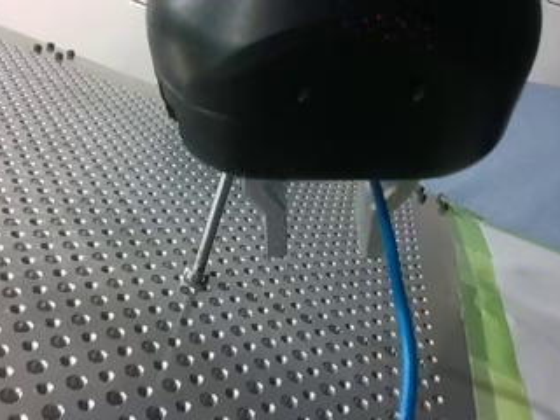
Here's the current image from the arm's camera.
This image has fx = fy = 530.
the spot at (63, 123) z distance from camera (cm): 50.9
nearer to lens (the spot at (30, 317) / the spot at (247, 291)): spot at (30, 317)
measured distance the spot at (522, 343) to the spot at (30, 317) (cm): 36.2
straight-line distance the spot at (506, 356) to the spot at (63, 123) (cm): 43.6
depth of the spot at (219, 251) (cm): 39.6
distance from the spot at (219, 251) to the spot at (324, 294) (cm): 8.4
